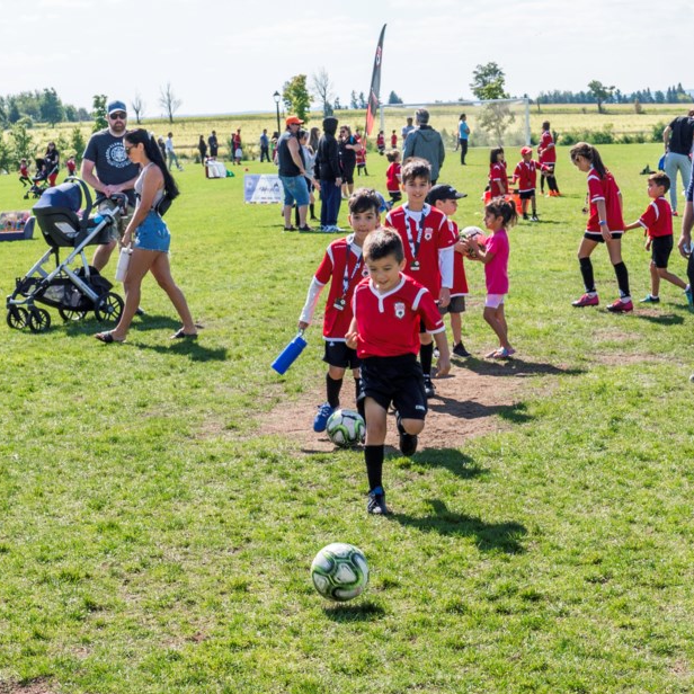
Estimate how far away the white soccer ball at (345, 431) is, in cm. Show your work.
Edges: (325, 429), (365, 429)
True size ≈ 31.0 cm
Size in pixels = 365 − 325 = 40 px
Focal length ≈ 1070 px
Distance from the camera = focal length × true size / size in pixels = 1070 × 31.0 / 40 = 829.2 cm
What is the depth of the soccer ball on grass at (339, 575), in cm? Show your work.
Edges: (339, 542), (339, 601)
True size ≈ 30.4 cm
Size in pixels = 601 − 542 = 59 px
Distance from the camera = focal length × true size / size in pixels = 1070 × 30.4 / 59 = 551.3 cm
